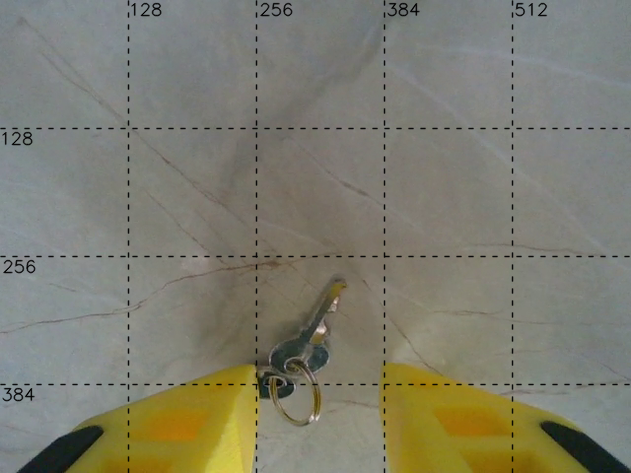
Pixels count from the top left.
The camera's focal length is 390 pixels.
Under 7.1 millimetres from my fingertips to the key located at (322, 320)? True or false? False
